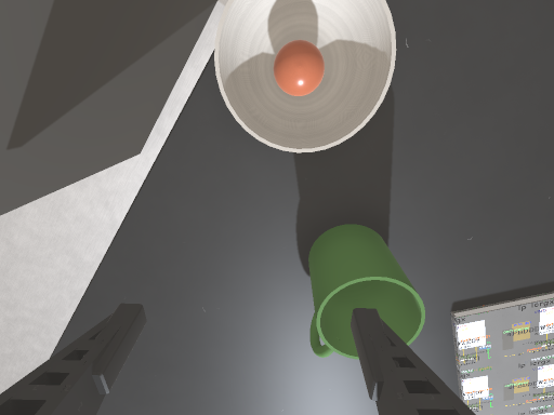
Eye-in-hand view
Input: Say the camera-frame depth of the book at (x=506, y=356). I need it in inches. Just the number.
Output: 14
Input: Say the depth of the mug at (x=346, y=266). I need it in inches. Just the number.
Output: 9
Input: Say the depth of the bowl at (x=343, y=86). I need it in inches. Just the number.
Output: 10
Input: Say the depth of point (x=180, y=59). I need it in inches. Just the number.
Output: 39
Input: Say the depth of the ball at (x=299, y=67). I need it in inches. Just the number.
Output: 8
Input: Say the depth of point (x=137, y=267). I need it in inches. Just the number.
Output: 13
